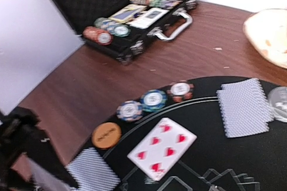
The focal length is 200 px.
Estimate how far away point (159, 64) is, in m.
0.398
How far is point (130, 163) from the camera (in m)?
0.285
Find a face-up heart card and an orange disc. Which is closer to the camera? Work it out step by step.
Face-up heart card: pixel (162, 147), depth: about 28.1 cm
Orange disc: pixel (107, 134), depth: about 32.8 cm
Depths: 28.1 < 32.8
Closer: face-up heart card
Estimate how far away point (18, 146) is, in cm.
16.1
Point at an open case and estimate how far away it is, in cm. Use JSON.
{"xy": [122, 9], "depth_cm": 56.9}
